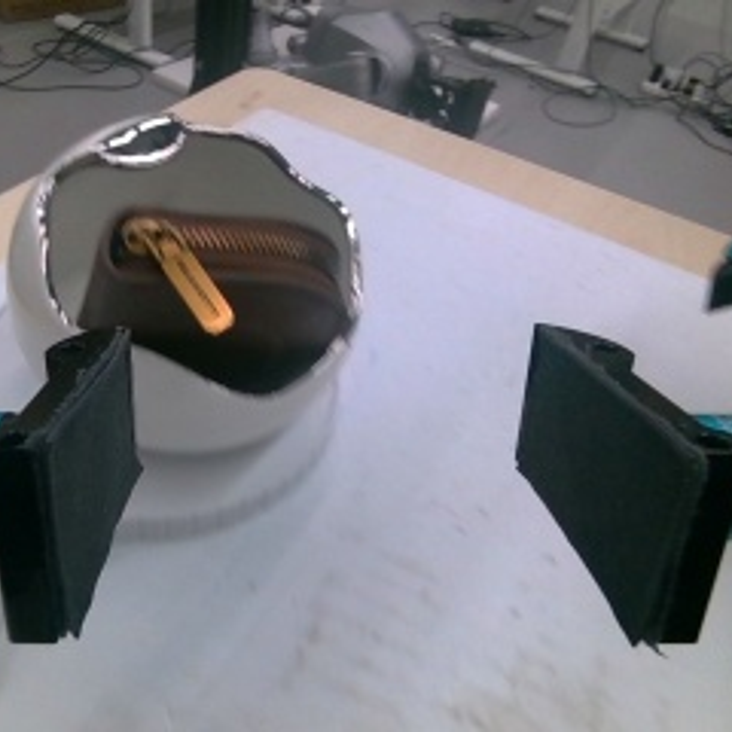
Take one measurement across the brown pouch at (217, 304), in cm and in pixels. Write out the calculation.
Physical span ≈ 5.0 cm
Endpoints: (198, 372), (244, 217)
Apparent span = √((244 - 198)² + (372 - 217)²) = 162 px
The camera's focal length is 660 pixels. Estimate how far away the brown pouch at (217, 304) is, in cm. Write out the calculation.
Depth = focal length · physical span / apparent span = 660 · 5.0 / 162 = 20.4 cm
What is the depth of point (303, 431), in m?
0.286
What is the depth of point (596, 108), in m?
2.219
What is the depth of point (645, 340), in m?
0.382
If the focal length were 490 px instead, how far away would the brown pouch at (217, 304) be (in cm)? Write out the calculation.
Depth = focal length · physical span / apparent span = 490 · 5.0 / 162 = 15.1 cm
